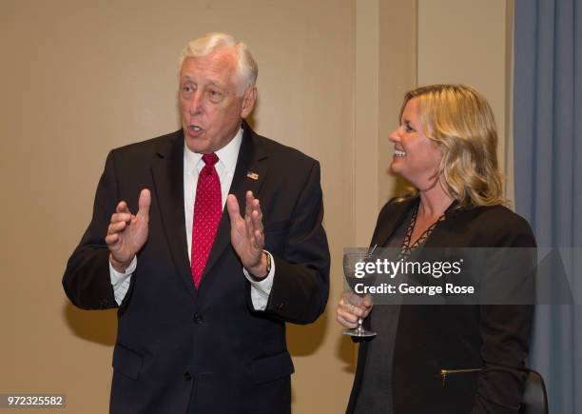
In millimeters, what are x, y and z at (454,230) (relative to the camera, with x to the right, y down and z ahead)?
(524, 76, 2307)

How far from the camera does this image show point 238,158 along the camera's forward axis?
8.11ft

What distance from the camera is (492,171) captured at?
7.83 ft

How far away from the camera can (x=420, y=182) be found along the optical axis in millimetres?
2479

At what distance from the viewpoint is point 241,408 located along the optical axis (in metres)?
2.26

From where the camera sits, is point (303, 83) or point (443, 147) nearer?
point (443, 147)

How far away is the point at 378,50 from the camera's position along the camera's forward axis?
12.7 feet

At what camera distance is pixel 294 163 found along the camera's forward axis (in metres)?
2.51

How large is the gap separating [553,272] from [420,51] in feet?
4.50

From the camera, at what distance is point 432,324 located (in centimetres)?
226

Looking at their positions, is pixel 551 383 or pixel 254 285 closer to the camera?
pixel 254 285

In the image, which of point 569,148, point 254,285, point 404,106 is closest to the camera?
point 254,285

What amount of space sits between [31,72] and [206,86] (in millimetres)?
1802

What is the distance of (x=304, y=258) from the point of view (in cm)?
237

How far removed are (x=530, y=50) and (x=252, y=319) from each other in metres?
2.31

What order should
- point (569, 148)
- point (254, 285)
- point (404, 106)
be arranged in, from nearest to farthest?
point (254, 285) < point (404, 106) < point (569, 148)

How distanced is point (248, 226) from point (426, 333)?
67 cm

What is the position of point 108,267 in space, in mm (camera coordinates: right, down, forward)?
(-558, 186, 2197)

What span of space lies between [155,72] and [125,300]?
192 cm

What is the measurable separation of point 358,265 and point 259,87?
183cm

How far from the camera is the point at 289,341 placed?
3.92 metres

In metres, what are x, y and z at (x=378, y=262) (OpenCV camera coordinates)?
(0.30, 0.19, 2.42)

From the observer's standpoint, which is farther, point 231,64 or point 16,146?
point 16,146
